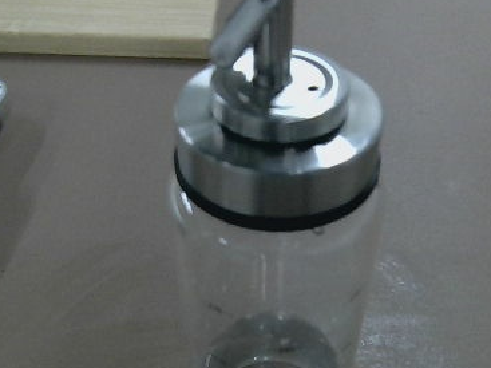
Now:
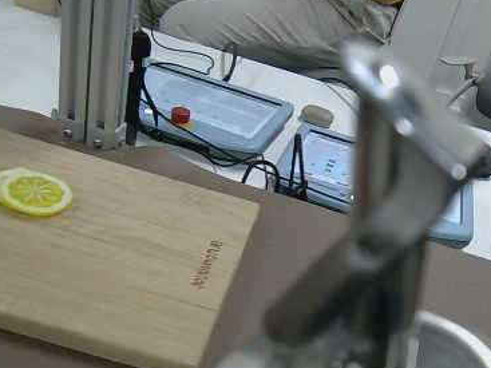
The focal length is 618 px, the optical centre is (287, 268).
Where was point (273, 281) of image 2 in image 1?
out of view
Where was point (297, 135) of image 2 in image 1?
out of view
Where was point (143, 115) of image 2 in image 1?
out of view
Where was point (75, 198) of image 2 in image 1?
out of view
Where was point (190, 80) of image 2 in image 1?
out of view
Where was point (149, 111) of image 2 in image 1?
out of view
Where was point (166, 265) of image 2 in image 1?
out of view
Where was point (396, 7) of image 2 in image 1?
out of view
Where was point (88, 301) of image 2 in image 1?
[92, 11]
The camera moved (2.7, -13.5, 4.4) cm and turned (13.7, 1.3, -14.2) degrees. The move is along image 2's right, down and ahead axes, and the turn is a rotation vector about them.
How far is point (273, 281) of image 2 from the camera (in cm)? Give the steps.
Same point in image 1: out of view, so can't triangulate
Depth ~ 55.5 cm
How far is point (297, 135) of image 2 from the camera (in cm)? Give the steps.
Same point in image 1: out of view, so can't triangulate
Depth ~ 71.7 cm
